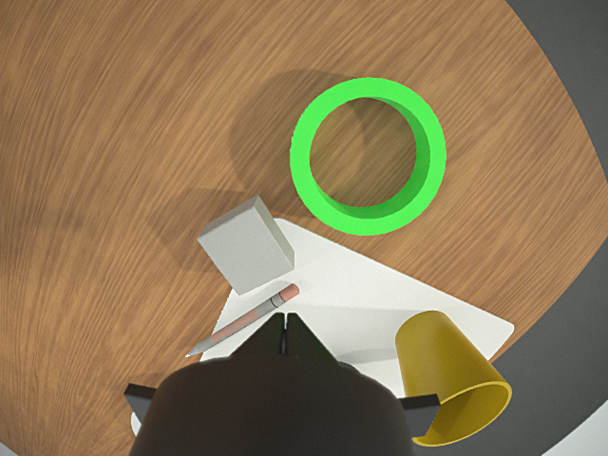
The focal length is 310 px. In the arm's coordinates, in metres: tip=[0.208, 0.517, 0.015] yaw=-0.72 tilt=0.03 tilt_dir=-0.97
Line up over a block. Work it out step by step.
Block: at (248, 246)
Spot straight below the gripper: (288, 238)
Offset right in the image ≈ -0.025 m
Offset up in the image ≈ 0.007 m (as if seen from straight overhead; perspective puts the point's pixel below the landing spot)
Image right, in the arm's axes = (cos(yaw), sin(yaw)) = (cos(-0.72), sin(-0.72)) = (0.752, -0.659)
Image up, in the arm's axes = (-sin(yaw), cos(yaw)) = (0.659, 0.752)
Move = offset right × image right + offset up × image up = -0.025 × (0.752, -0.659) + 0.007 × (0.659, 0.752) = (-0.014, 0.022) m
Goal = tip + move = (0.208, 0.517) + (-0.014, 0.022) = (0.194, 0.539) m
Distance to move = √((-0.014)² + 0.022²) = 0.026 m
Lined up before moving (within 0.02 m)? 0.026 ≥ 0.02, so no
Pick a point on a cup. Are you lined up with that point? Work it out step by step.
Cup: at (448, 375)
Spot straight below the gripper: (288, 238)
Offset right in the image ≈ 0.105 m
Offset up in the image ≈ -0.065 m
Image right, in the arm's axes = (cos(yaw), sin(yaw)) = (cos(-0.72), sin(-0.72)) = (0.752, -0.659)
Image up, in the arm's axes = (-sin(yaw), cos(yaw)) = (0.659, 0.752)
Move = offset right × image right + offset up × image up = 0.105 × (0.752, -0.659) + (-0.065) × (0.659, 0.752) = (0.036, -0.118) m
Goal = tip + move = (0.208, 0.517) + (0.036, -0.118) = (0.244, 0.399) m
Distance to move = √(0.036² + (-0.118)²) = 0.123 m
Lined up (within 0.02 m)? 0.123 ≥ 0.02, so no
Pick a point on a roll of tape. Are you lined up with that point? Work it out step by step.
Roll of tape: at (420, 176)
Spot straight below the gripper: (288, 238)
Offset right in the image ≈ 0.087 m
Offset up in the image ≈ 0.050 m
Image right, in the arm's axes = (cos(yaw), sin(yaw)) = (cos(-0.72), sin(-0.72)) = (0.752, -0.659)
Image up, in the arm's axes = (-sin(yaw), cos(yaw)) = (0.659, 0.752)
Move = offset right × image right + offset up × image up = 0.087 × (0.752, -0.659) + 0.050 × (0.659, 0.752) = (0.098, -0.020) m
Goal = tip + move = (0.208, 0.517) + (0.098, -0.020) = (0.306, 0.497) m
Distance to move = √(0.098² + (-0.020)²) = 0.100 m
Lined up (within 0.02 m)? 0.100 ≥ 0.02, so no
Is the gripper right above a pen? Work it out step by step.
Pen: at (247, 319)
Spot straight below the gripper: (288, 238)
Offset right in the image ≈ -0.033 m
Offset up in the image ≈ -0.067 m
Image right, in the arm's axes = (cos(yaw), sin(yaw)) = (cos(-0.72), sin(-0.72)) = (0.752, -0.659)
Image up, in the arm's axes = (-sin(yaw), cos(yaw)) = (0.659, 0.752)
Move = offset right × image right + offset up × image up = -0.033 × (0.752, -0.659) + (-0.067) × (0.659, 0.752) = (-0.069, -0.029) m
Goal = tip + move = (0.208, 0.517) + (-0.069, -0.029) = (0.139, 0.488) m
Distance to move = √((-0.069)² + (-0.029)²) = 0.075 m
Lined up (within 0.02 m)? 0.075 ≥ 0.02, so no
